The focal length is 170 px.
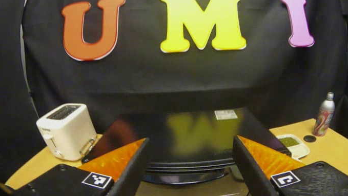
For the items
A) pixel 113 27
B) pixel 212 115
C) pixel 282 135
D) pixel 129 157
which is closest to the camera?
pixel 129 157

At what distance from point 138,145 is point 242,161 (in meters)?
0.09

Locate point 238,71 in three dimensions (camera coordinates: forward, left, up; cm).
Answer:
(56.6, -23.7, 11.0)

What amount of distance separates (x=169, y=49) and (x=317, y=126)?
613mm

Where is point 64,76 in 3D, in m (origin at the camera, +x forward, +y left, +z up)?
(0.584, 0.471, 0.082)

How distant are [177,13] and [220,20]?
166 mm

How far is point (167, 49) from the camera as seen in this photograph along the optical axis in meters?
0.55

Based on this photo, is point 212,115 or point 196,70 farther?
point 196,70

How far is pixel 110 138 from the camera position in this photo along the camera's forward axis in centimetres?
28.5

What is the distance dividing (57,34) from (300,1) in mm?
1110

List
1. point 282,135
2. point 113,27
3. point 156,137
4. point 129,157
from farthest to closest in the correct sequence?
point 113,27, point 282,135, point 156,137, point 129,157

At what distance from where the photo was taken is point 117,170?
9.7cm

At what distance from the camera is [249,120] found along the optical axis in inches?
11.95

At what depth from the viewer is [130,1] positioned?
50.4 centimetres

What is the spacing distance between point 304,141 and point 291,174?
49.6 cm

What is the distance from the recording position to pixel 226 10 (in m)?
0.51

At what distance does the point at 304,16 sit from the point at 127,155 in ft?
2.74

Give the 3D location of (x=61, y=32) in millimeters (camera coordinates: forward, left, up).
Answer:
(532, 500, 286)

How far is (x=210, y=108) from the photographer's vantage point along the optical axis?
61.0 centimetres

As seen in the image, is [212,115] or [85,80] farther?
[85,80]

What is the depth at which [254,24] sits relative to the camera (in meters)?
0.52

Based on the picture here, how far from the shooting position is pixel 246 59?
0.55 m

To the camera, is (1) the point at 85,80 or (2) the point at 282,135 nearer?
(2) the point at 282,135
